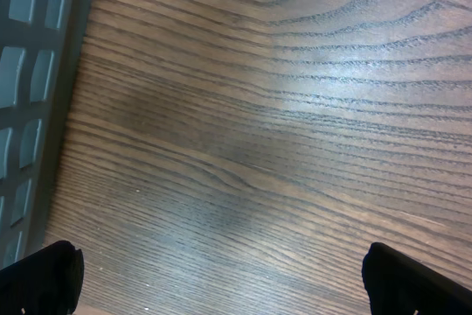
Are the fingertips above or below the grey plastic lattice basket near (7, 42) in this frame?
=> Below
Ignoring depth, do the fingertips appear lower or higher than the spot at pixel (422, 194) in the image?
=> Lower
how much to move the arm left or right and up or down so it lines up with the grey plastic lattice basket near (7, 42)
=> Left: 0.077 m, up: 0.065 m
